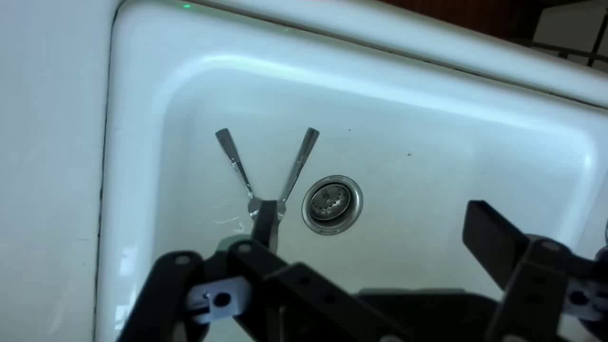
object width the drain = 114 millimeters.
